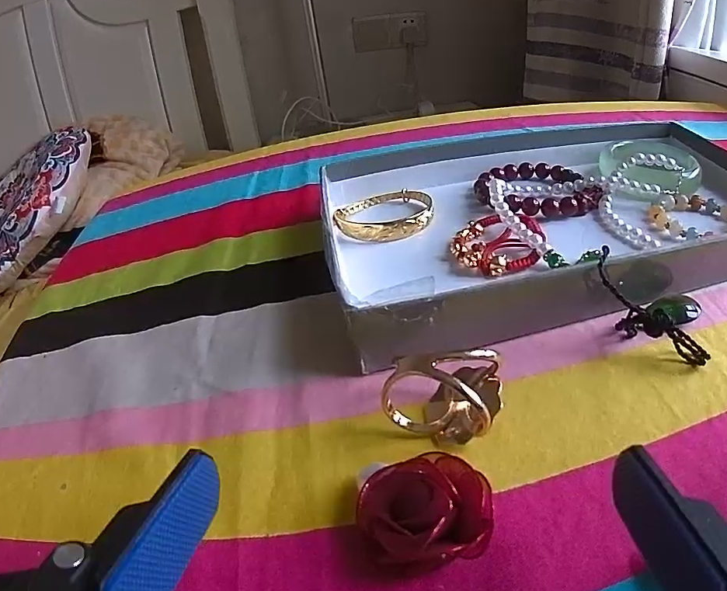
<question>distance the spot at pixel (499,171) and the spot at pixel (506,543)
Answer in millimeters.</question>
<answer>255</answer>
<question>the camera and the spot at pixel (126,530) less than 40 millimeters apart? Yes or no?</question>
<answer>no</answer>
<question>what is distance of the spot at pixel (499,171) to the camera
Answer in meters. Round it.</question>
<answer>0.32</answer>
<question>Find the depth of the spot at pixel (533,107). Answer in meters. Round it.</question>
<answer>0.49</answer>
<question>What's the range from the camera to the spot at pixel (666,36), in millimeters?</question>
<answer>531</answer>
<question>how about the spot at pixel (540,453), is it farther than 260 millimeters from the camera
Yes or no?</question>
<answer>no</answer>
